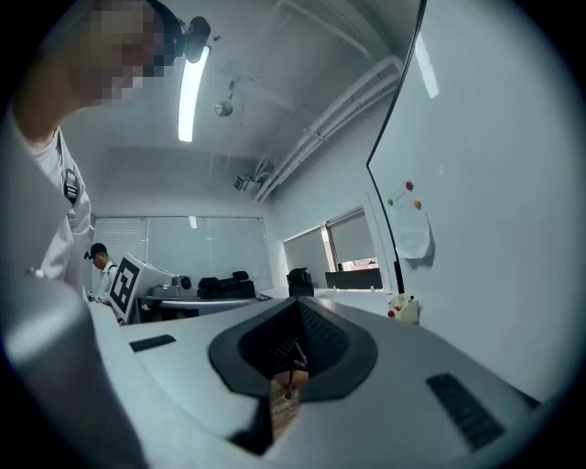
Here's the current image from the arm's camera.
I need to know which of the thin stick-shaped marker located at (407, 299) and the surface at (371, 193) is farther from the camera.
the surface at (371, 193)
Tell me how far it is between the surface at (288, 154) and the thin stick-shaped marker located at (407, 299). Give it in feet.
~6.9 ft
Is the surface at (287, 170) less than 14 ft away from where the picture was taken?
yes
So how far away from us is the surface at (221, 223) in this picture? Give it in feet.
~8.0 ft
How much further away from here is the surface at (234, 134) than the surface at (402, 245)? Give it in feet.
~5.0 ft
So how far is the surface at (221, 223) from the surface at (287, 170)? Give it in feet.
~5.2 ft
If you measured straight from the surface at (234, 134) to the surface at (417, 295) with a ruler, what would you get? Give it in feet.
~9.9 ft
